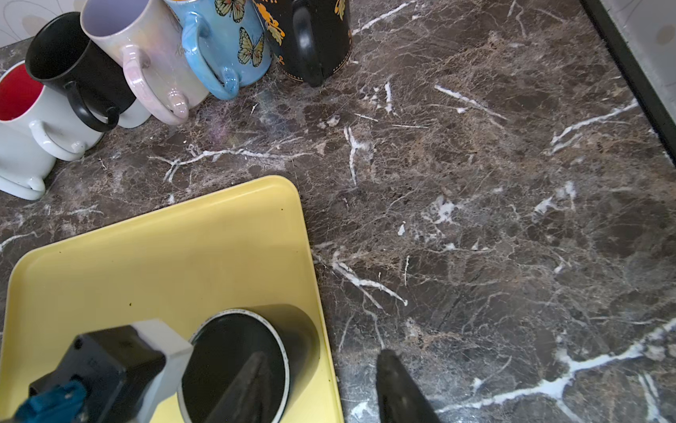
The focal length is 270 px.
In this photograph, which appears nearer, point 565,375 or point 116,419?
point 116,419

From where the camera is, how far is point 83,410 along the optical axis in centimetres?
11.0

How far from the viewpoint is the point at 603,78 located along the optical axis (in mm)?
295

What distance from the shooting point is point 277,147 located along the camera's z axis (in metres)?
0.325

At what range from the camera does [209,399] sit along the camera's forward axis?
6.56 inches

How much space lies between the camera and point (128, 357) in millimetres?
113

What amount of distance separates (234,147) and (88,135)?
21.5 cm

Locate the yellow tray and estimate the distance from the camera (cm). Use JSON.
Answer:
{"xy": [158, 250], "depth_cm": 30.4}

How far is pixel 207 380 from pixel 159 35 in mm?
311

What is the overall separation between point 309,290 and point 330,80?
0.244m

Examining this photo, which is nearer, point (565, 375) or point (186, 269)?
point (565, 375)

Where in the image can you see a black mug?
(238, 367)

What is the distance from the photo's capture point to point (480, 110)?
0.303m

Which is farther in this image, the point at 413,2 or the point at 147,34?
the point at 413,2

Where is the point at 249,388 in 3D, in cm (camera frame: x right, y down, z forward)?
(-2.5, 4.6, 7.2)

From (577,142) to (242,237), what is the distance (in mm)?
360

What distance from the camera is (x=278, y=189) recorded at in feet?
0.993

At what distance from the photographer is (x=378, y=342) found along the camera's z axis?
0.832 ft

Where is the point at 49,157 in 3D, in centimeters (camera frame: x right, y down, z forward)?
(-41.1, -7.2, 35.3)
